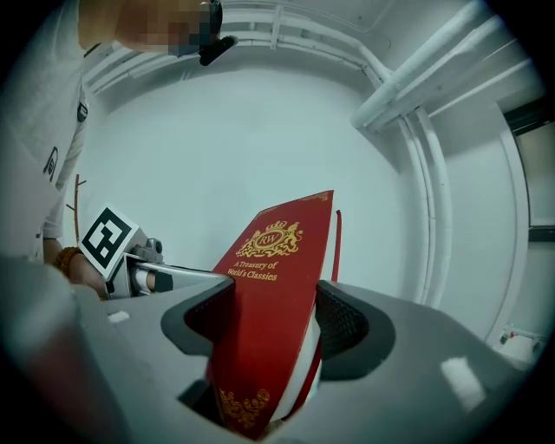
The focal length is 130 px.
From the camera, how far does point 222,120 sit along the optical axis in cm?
53.4

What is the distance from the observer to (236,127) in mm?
541

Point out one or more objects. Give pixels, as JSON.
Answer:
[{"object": "book", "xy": [264, 334]}]
